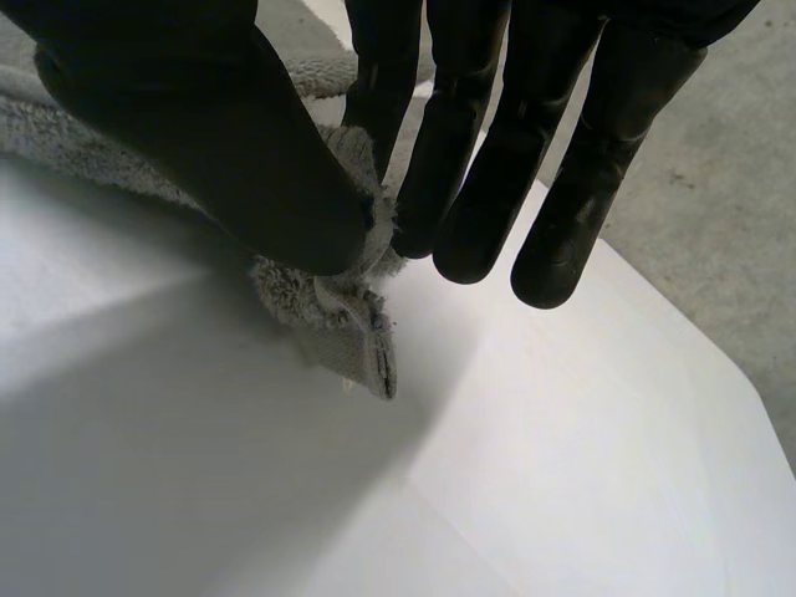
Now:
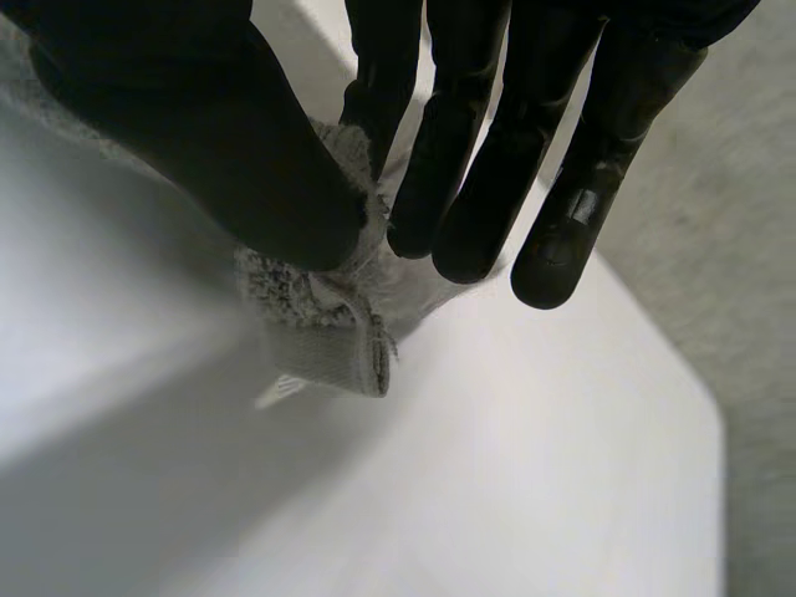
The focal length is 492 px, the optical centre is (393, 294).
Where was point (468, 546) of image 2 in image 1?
[577, 571]
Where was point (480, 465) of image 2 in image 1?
[558, 455]
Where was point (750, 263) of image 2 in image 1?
[757, 212]
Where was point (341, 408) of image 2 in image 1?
[366, 390]
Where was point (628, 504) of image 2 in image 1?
[719, 488]
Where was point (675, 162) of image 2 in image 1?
[662, 116]
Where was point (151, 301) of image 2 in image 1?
[45, 239]
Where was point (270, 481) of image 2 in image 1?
[277, 510]
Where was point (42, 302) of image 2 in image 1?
out of view
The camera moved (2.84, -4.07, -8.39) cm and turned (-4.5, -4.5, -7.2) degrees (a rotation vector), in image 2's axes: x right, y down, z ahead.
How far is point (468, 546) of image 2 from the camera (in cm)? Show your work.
Match in image 1: (577, 571)
Lens distortion: small
Without the rotation = (577, 571) rotated by (4.5, 4.5, 7.2) degrees = (580, 552)
Disparity in x = 580 - 468 = 112 px
Pixels from centre = 580 - 393 = 187 px
Depth = (focal length * move right - pixels from centre * move ahead) / disparity = (492 * 2.84 - 187 * (-8.39)) / 112 = (1397.28 - (-1568.93)) / 112 = 2966.21 / 112 = 26.5 cm
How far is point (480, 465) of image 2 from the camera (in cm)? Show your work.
Match in image 1: (558, 455)
Lens distortion: small
Without the rotation = (558, 455) rotated by (4.5, 4.5, 7.2) degrees = (578, 439)
Disparity in x = 578 - 480 = 98 px
Pixels from centre = 578 - 393 = 185 px
Depth = (focal length * move right - pixels from centre * move ahead) / disparity = (492 * 2.84 - 185 * (-8.39)) / 98 = (1397.28 - (-1552.15)) / 98 = 2949.43 / 98 = 30.1 cm
